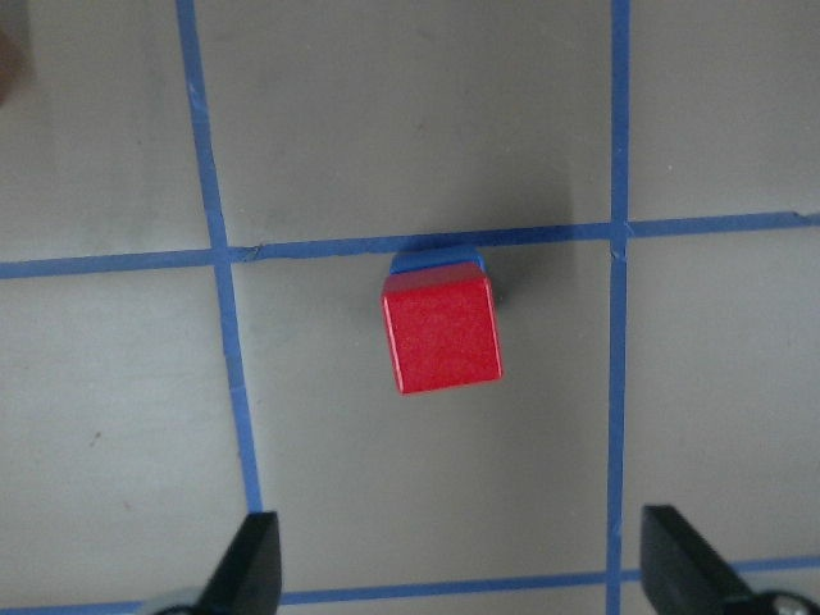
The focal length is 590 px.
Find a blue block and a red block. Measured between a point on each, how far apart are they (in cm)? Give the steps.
Blue block: at (408, 262), depth ~ 32.2 cm
Red block: at (440, 313), depth ~ 26.6 cm
Difference in the image plane ~ 3.1 cm
Depth difference = 32.2 - 26.6 = 5.6 cm
Distance = sqrt(difference in the image plane**2 + depth difference**2) = sqrt(3.1**2 + 5.6**2) = 6.4 cm
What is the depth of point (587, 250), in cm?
35.4
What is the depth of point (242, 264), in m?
0.354
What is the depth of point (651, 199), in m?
0.348
